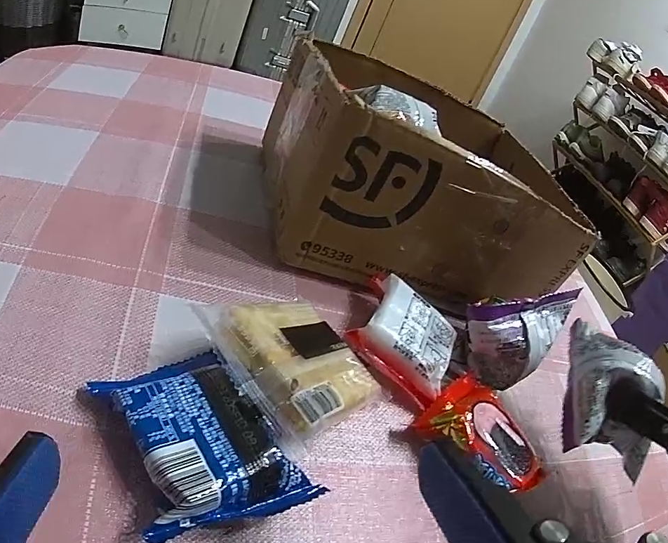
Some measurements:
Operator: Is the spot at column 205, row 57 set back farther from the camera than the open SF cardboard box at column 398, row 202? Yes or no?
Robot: yes
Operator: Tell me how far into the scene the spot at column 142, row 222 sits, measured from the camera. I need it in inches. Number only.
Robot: 11.3
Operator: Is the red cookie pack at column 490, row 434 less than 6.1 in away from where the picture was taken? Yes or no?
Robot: no
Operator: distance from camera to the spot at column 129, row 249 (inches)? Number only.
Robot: 10.4
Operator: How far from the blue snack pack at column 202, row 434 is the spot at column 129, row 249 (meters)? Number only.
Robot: 0.157
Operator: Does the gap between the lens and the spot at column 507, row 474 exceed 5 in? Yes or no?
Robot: yes
